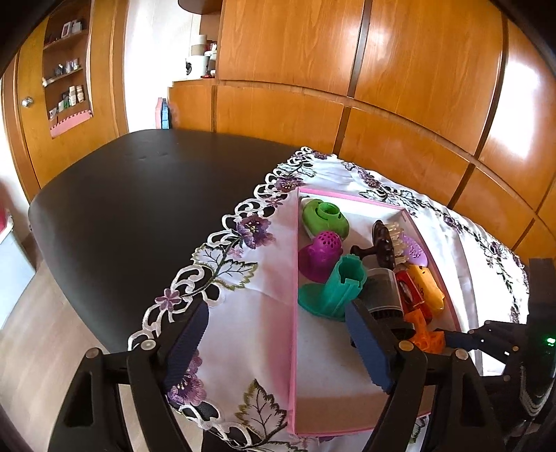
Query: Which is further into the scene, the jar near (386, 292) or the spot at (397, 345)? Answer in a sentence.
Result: For the jar near (386, 292) versus the spot at (397, 345), the deeper object is the jar near (386, 292).
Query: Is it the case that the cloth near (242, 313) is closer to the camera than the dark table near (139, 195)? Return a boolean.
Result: True
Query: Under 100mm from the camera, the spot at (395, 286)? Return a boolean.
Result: False
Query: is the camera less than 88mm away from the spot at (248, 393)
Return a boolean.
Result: False
